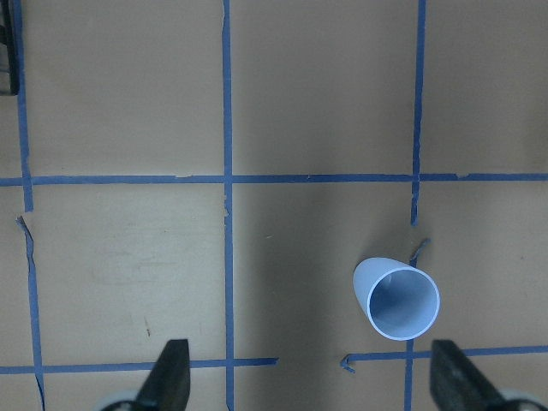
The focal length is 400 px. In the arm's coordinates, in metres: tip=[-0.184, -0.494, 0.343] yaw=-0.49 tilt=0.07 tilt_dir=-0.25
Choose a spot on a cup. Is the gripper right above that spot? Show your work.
Cup: pixel (398, 295)
Going straight down, the gripper lands at: (266, 227)
Offset right in the picture: about 0.165 m
Offset up in the picture: about -0.086 m
Picture right, in the arm's axes = (cos(yaw), sin(yaw)) = (cos(-0.49), sin(-0.49)) = (0.882, -0.471)
Picture up, in the arm's axes = (-sin(yaw), cos(yaw)) = (0.471, 0.882)
Move = offset right * picture right + offset up * picture up = 0.165 * (0.882, -0.471) + (-0.086) * (0.471, 0.882) = (0.105, -0.154) m
New position = tip + move = (-0.184, -0.494) + (0.105, -0.154) = (-0.079, -0.648) m
Distance to move = sqrt(0.105^2 + (-0.154)^2) = 0.186 m
Lined up (within 0.02 m)? 0.186 >= 0.02, so no
